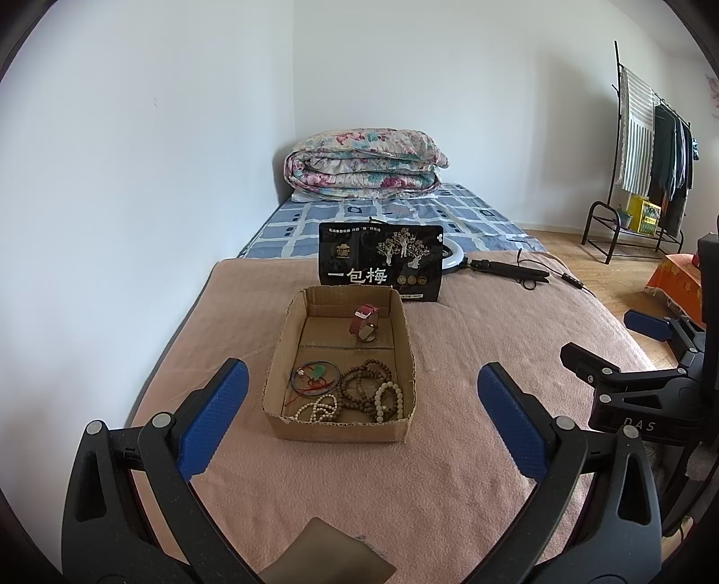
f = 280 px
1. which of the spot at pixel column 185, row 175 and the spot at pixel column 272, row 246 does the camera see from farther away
spot at pixel column 272, row 246
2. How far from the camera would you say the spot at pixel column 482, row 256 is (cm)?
69.0
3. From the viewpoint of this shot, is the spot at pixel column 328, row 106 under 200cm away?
Yes.
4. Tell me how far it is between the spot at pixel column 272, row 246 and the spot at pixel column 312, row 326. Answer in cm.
40.7
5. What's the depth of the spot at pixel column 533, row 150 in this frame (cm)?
149.3
